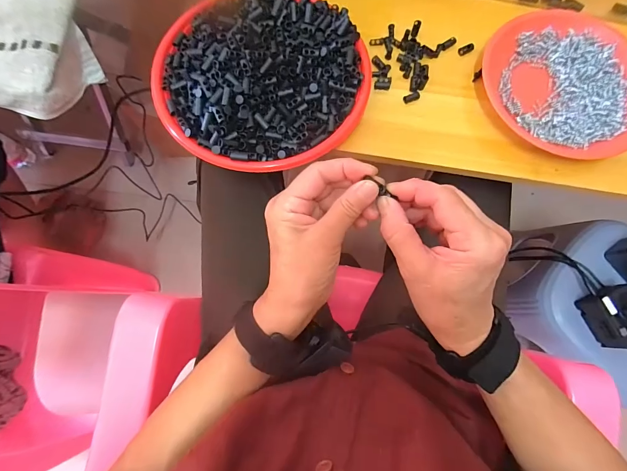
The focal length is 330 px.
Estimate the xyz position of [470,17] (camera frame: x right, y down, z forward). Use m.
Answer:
(0.202, -0.281, 0.418)

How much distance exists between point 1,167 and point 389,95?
623 mm

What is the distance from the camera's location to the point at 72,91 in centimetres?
44.5

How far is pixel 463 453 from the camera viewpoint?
0.27m

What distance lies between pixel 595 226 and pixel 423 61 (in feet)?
1.46

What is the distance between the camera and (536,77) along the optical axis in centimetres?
39.7

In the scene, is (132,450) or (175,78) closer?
(132,450)

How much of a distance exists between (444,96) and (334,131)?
157 mm

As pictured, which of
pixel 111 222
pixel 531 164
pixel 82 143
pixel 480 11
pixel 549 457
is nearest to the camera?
pixel 549 457

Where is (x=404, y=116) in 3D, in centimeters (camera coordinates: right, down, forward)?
(11.0, -14.4, 39.5)

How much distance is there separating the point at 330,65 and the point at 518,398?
0.35 m

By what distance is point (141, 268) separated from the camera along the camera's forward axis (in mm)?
862

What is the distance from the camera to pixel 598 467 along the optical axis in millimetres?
244

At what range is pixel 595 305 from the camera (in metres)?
0.50

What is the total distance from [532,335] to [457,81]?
1.493ft

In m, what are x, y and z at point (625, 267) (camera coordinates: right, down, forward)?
(0.499, 0.051, 0.524)

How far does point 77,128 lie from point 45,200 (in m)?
0.23

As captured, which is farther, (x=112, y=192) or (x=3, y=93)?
(x=112, y=192)

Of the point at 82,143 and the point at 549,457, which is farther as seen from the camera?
the point at 82,143

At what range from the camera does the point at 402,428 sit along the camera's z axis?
0.27 metres

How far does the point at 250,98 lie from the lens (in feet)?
1.14

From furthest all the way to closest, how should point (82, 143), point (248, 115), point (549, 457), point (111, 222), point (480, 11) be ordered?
point (82, 143) → point (111, 222) → point (480, 11) → point (248, 115) → point (549, 457)

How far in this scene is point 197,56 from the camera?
0.36 metres
